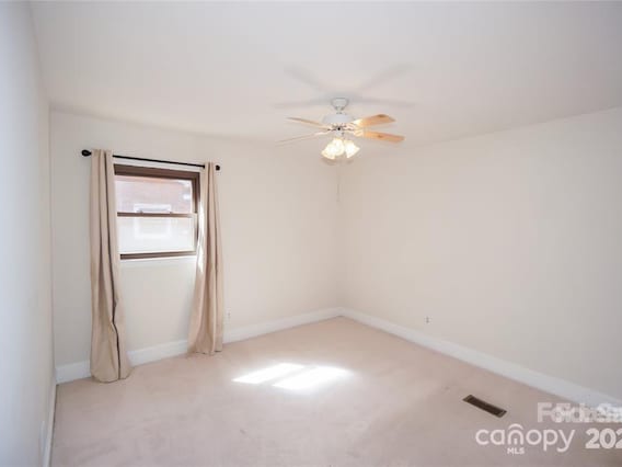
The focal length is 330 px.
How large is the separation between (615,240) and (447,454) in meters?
2.18

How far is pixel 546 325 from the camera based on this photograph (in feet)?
9.92

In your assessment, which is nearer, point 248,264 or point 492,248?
point 492,248

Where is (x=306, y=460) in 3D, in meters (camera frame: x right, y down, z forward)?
(-0.03, 1.49, 2.15)

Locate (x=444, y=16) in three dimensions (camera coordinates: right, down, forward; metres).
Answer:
(0.64, -1.04, 1.56)

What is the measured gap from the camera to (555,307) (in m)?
2.97

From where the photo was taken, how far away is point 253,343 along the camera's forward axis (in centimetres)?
411

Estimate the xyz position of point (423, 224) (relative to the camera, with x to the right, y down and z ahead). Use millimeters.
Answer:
(1403, -115, 4045)

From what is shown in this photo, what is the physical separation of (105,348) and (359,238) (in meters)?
3.39

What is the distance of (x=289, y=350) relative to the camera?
3.92 metres

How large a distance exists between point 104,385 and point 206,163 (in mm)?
2427

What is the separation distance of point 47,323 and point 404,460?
2.72 meters

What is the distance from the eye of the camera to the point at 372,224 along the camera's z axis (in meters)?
4.72

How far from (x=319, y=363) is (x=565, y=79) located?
10.7ft

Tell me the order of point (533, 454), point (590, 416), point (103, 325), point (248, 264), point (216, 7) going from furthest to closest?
point (248, 264)
point (103, 325)
point (590, 416)
point (533, 454)
point (216, 7)

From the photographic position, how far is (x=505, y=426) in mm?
2474

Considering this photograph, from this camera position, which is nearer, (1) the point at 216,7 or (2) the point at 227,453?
(1) the point at 216,7

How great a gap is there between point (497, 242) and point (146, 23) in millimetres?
3455

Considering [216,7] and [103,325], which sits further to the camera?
[103,325]

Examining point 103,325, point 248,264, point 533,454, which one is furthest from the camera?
point 248,264

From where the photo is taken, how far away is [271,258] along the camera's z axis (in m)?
4.50

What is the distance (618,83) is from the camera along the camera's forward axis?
86.1 inches

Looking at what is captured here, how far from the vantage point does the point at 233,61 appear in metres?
2.03
